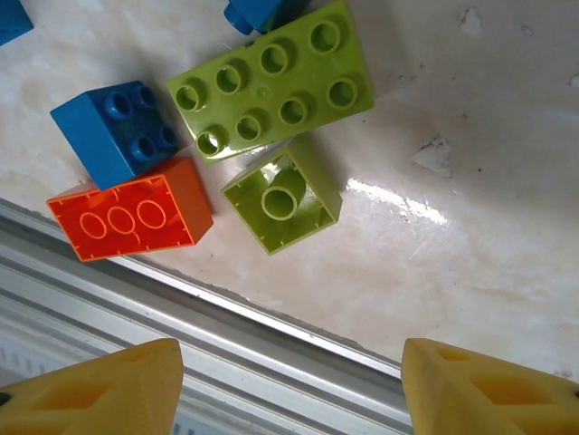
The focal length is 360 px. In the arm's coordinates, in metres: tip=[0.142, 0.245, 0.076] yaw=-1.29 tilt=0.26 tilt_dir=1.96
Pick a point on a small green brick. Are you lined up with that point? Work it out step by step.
Small green brick: at (282, 201)
Going straight down, the gripper lands at: (332, 231)
Offset right in the image ≈ -0.016 m
Offset up in the image ≈ 0.020 m
Image right, in the arm's axes = (cos(yaw), sin(yaw)) = (cos(-1.29), sin(-1.29)) = (0.277, -0.961)
Image up, in the arm's axes = (-sin(yaw), cos(yaw)) = (0.961, 0.277)
Move = offset right * image right + offset up * image up = -0.016 * (0.277, -0.961) + 0.020 * (0.961, 0.277) = (0.015, 0.021) m
Goal = tip + move = (0.142, 0.245) + (0.015, 0.021) = (0.157, 0.266) m
Length of the move = sqrt(0.015^2 + 0.021^2) = 0.026 m
Lined up (within 0.02 m)? 0.026 >= 0.02, so no
